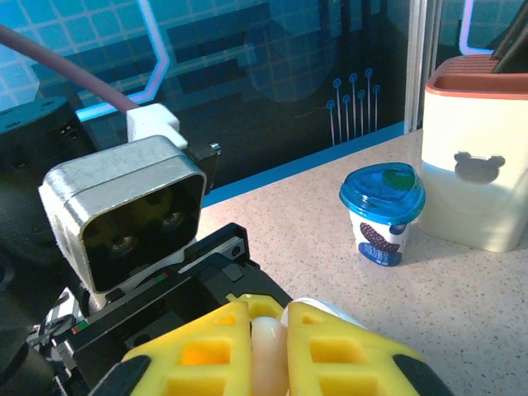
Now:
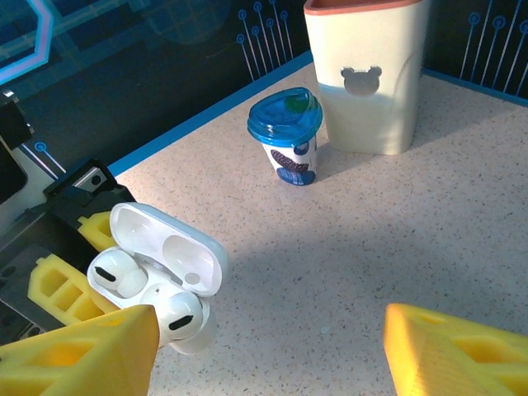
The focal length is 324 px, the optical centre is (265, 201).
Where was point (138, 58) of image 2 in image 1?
[232, 108]
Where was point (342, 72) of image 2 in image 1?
[456, 155]
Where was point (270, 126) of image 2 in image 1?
[365, 197]
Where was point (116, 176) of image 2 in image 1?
hidden
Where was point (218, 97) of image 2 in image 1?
[296, 156]
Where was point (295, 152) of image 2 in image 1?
[391, 230]
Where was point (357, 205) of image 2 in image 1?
[452, 303]
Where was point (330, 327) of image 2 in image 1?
out of view
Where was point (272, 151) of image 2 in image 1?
[362, 224]
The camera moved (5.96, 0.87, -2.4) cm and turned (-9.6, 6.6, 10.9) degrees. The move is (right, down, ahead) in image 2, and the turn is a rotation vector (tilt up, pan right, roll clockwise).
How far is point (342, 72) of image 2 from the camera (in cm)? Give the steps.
In image 1: (456, 155)
Lens distortion: small
Without the rotation = (456, 155) rotated by (9.6, -6.6, -10.9) degrees = (400, 70)
Shift in x = 400 - 342 = 58 px
Pixels from centre = 400 - 265 = 135 px
Depth = (focal length × move right - pixels from centre × move ahead) / shift = (324 × 5.96 - 135 × (-2.4)) / 58 = (1931.04 - (-324)) / 58 = 2255.04 / 58 = 38.9 cm
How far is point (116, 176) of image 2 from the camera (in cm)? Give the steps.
In image 1: hidden, so can't triangulate
Estimated depth ≈ 59.9 cm
